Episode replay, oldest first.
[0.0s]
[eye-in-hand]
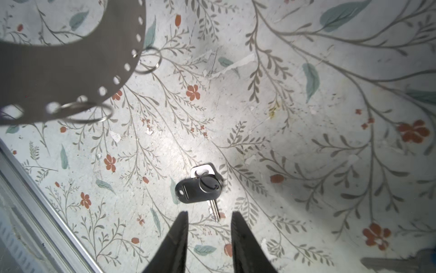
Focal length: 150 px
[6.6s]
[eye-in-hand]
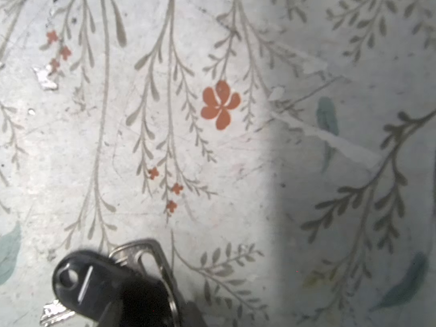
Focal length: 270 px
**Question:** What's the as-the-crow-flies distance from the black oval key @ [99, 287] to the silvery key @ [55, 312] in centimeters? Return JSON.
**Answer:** {"value_cm": 2.4}

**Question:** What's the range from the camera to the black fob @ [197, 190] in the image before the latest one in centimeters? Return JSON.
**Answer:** {"value_cm": 14.4}

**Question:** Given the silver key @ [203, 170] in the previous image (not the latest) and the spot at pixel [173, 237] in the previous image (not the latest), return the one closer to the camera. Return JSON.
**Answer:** {"value": "spot at pixel [173, 237] in the previous image (not the latest)"}

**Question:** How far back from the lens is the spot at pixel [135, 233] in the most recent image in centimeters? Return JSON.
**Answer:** {"value_cm": 9.5}

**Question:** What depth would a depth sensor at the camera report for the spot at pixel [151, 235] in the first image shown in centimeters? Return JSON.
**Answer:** {"value_cm": 16.8}

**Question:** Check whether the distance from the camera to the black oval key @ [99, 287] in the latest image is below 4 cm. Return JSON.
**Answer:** {"value": false}

